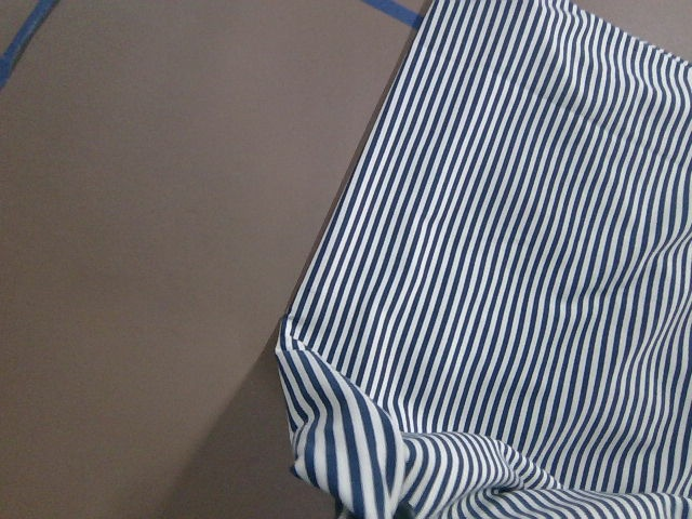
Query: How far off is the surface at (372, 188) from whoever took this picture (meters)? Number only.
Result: 0.291
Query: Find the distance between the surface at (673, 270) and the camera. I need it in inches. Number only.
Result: 12.0
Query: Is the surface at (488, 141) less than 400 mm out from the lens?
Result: yes
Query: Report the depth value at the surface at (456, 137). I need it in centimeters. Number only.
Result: 30.2
